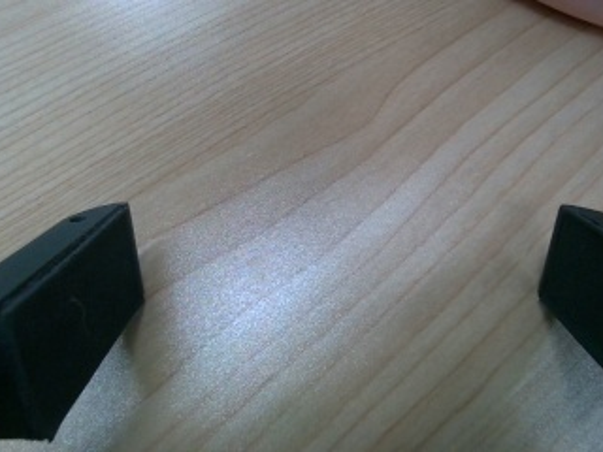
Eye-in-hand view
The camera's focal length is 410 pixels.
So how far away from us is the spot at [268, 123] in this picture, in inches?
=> Roughly 4.5 in
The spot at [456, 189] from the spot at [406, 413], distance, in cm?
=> Roughly 5.7 cm
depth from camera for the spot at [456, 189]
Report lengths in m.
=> Roughly 0.107 m
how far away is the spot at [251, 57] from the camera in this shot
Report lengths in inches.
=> Roughly 4.9 in
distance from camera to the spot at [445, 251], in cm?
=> Roughly 10.0 cm
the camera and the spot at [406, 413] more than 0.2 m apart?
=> Nope
